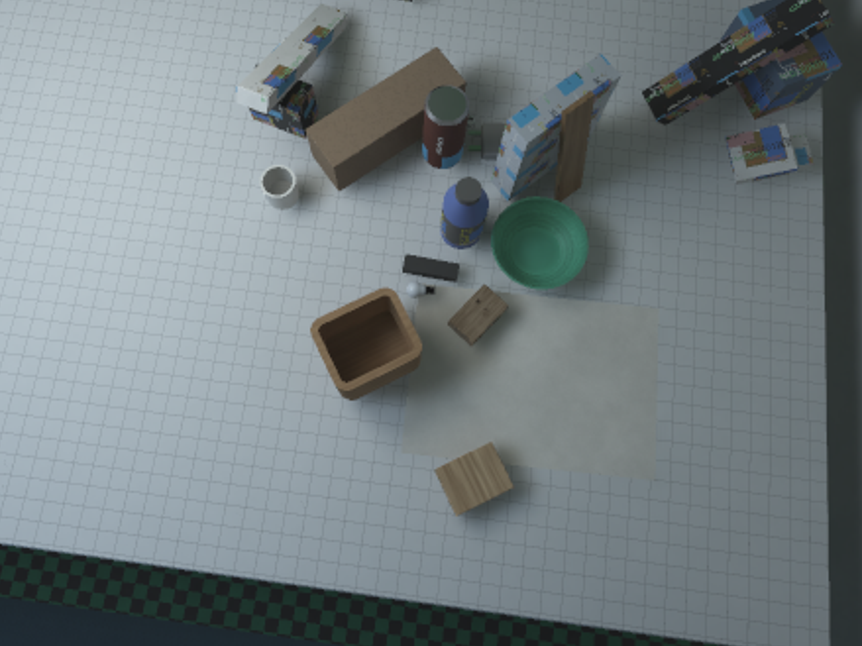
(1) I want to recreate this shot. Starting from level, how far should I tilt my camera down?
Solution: 77°.
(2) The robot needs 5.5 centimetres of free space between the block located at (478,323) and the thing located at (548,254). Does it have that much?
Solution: No.
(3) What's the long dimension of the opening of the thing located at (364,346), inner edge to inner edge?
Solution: 9.1 centimetres.
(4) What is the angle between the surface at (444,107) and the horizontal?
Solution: 0°.
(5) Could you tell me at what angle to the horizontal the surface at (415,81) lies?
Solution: 0°.
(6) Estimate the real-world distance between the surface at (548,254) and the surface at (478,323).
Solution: 13.5 centimetres.
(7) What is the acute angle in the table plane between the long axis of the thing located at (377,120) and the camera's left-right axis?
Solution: 36°.
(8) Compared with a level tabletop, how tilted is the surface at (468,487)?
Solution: 0°.
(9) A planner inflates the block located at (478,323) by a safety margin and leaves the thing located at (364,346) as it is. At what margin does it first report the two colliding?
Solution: 4.8 centimetres.
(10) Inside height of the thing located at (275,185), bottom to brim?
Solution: 4.0 centimetres.
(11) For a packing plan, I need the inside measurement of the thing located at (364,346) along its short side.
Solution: 7.3 centimetres.
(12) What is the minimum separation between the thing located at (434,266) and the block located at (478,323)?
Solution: 2.9 centimetres.
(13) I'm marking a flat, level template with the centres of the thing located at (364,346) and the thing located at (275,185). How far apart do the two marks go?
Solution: 23.9 centimetres.
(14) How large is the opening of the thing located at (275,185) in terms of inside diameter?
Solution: 3.8 centimetres.
